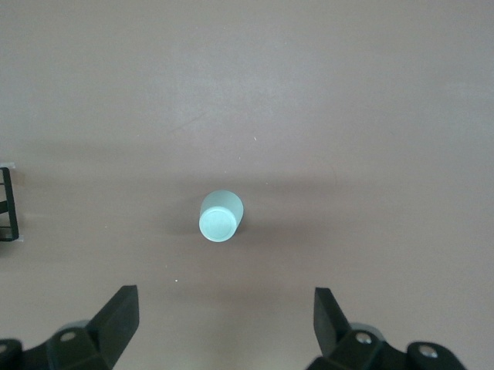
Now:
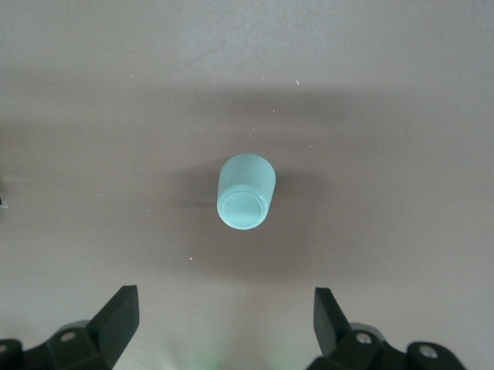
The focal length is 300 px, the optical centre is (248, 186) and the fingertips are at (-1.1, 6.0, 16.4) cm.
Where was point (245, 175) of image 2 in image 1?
[221, 201]
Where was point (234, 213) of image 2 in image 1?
[211, 228]
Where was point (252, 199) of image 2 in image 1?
[225, 217]
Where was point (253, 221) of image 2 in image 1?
[226, 234]
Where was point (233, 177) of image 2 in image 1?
[211, 203]
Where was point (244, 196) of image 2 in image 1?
[219, 214]
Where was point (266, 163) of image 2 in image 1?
[236, 196]
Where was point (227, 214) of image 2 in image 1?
[206, 229]
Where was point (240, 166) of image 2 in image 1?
[216, 197]
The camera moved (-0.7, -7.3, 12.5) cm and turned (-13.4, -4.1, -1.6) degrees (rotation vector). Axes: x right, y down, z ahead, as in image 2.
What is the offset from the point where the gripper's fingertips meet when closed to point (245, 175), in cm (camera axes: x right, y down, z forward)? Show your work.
In image 1: (221, 201)
Lens distortion: small
Corrected for the turn = (221, 201) rotated by (13.4, 4.1, 1.6) degrees = (243, 130)
Shift in y = 130 - 175 = -45 px
Pixels from centre = 130 - 186 = -56 px
Depth = (focal length * move down - pixels from centre * move ahead) / shift = (300 * (-7.3) - (-56) * 12.5) / (-45) = (-2190 - (-700)) / (-45) = -1490 / (-45) = 33.1 cm
Right of the camera = (x - centre x) * depth / focal length = (245 - 248) * 33.1 / 300 = -0.3 cm
Down from the camera = (y - centre y) * depth / focal length = (175 - 186) * 33.1 / 300 = -1.2 cm
Offset = (right, down, depth) - fingertips = (-0.3, -1.2, 33.1) - (-1.1, 6.0, 16.4) = (0.8, -7.2, 16.7) cm
Between the fingers? no
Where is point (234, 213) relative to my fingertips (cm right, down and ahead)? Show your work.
In image 1: (211, 228)
Lens distortion: small
Corrected for the turn = (211, 228) rotated by (13.4, 4.1, 1.6) degrees = (233, 157)
Shift in y = 157 - 213 = -56 px
Pixels from centre = 157 - 186 = -29 px
Depth = (focal length * move down - pixels from centre * move ahead) / shift = (300 * (-7.3) - (-29) * 12.5) / (-56) = (-2190 - (-362.5)) / (-56) = -1827.5 / (-56) = 32.6 cm
Right of the camera = (x - centre x) * depth / focal length = (234 - 248) * 32.6 / 300 = -1.5 cm
Down from the camera = (y - centre y) * depth / focal length = (213 - 186) * 32.6 / 300 = 2.9 cm
Offset = (right, down, depth) - fingertips = (-1.5, 2.9, 32.6) - (-1.1, 6.0, 16.4) = (-0.4, -3.1, 16.2) cm
Between the fingers? no
